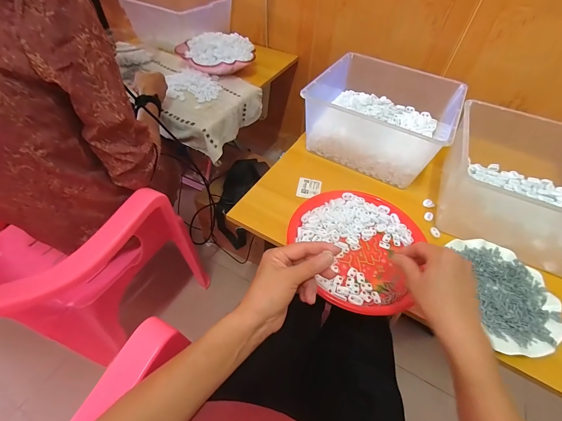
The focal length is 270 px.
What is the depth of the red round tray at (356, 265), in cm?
47.5
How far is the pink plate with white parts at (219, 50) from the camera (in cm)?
87.8
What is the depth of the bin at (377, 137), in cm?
65.5
